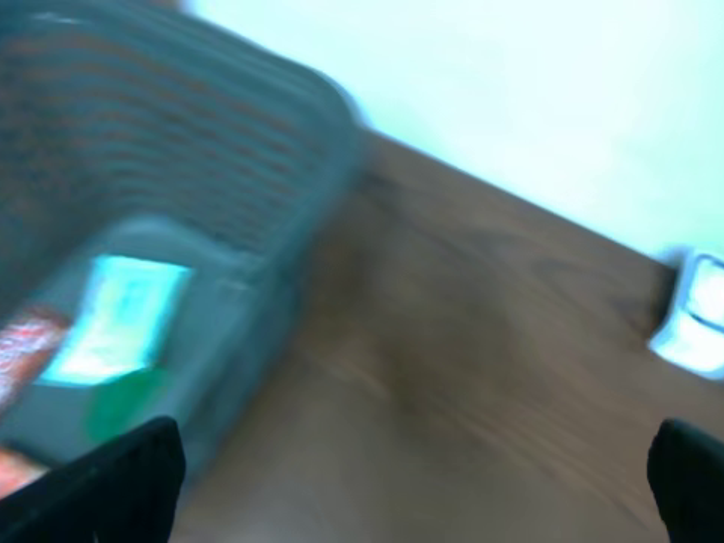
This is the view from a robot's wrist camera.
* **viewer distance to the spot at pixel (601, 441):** 511 millimeters
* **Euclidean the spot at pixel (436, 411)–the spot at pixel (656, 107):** 410 millimeters
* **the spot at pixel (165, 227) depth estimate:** 557 millimeters
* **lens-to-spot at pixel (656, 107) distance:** 507 millimeters
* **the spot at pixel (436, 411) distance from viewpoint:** 518 millimeters
